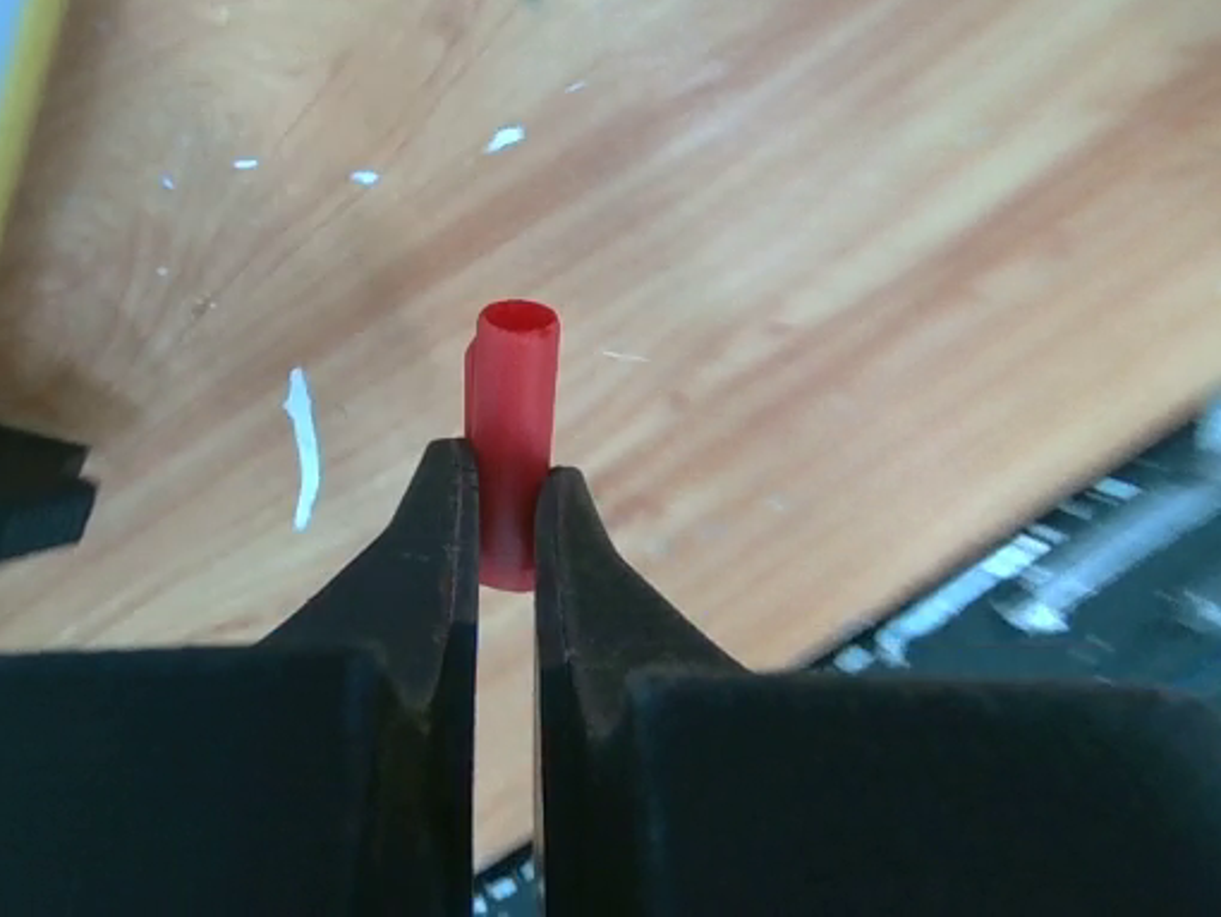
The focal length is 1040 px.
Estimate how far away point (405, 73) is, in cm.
18.2
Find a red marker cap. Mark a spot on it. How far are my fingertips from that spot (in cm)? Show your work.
Where the fingertips would meet: at (511, 482), depth ≈ 14.9 cm
Red marker cap: at (515, 386), depth ≈ 13.2 cm
Forward = object depth − fingertip depth = 13.2 − 14.9 = -1.7 cm
Right of the fingertips ≈ 0.1 cm
Down from the fingertips ≈ -1.4 cm
Straight-line distance = √(forward² + right² + down²) = √((-1.7)² + 0.1² + (-1.4)²) = 2.2 cm
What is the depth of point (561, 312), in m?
0.201
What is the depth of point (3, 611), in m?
0.205
